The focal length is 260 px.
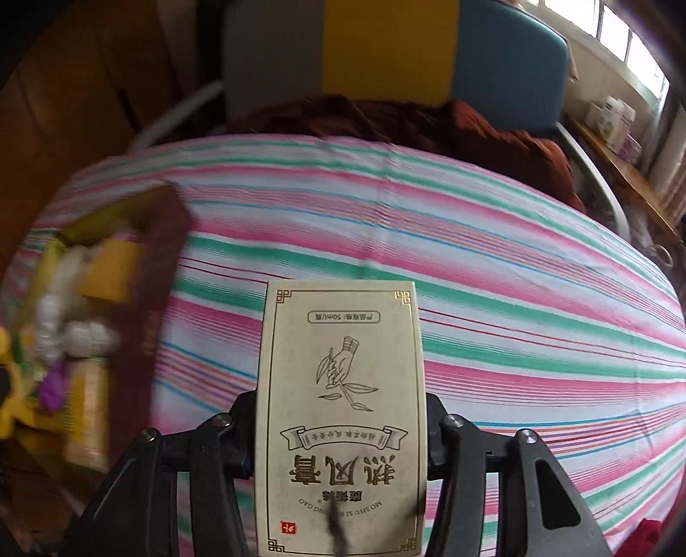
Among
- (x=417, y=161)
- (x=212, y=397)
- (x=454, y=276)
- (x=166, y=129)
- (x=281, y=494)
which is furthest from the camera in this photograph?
(x=166, y=129)

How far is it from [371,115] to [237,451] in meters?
0.72

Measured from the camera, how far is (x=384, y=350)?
0.276 feet

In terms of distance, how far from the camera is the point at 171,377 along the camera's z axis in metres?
0.17

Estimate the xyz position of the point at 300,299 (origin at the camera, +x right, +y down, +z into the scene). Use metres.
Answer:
(-0.012, 0.000, 0.089)

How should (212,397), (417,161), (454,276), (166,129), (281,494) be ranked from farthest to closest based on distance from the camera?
(166,129), (417,161), (454,276), (212,397), (281,494)

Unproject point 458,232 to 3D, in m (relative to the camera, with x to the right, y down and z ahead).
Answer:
(0.116, -0.064, 0.228)

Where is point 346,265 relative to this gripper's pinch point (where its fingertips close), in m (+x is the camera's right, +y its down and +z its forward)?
(0.006, -0.063, 0.080)

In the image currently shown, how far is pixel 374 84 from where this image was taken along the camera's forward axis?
57.5 cm

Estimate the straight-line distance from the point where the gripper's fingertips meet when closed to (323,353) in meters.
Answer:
0.05

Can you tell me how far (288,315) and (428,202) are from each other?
22.1cm

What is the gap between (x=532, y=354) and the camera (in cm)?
17.3

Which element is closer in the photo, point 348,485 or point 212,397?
point 348,485

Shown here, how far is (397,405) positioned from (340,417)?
0.060 feet

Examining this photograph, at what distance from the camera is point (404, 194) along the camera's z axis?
0.25m

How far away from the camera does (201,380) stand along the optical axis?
0.17 metres

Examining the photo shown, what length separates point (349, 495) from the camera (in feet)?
0.20

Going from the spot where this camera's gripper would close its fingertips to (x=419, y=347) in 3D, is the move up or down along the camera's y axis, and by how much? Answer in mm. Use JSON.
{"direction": "up", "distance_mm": 20}

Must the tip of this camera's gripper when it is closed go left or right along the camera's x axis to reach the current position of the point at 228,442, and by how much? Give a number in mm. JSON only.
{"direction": "left", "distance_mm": 36}

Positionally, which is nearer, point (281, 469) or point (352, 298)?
point (281, 469)

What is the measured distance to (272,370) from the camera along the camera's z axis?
0.259 ft

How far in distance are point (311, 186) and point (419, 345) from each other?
0.23 metres

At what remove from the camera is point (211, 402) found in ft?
0.52

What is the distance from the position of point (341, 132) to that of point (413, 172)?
281 mm

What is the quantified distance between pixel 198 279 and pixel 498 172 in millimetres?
448

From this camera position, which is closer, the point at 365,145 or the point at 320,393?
the point at 320,393

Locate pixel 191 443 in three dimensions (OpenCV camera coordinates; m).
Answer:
(-0.045, 0.044, 0.063)
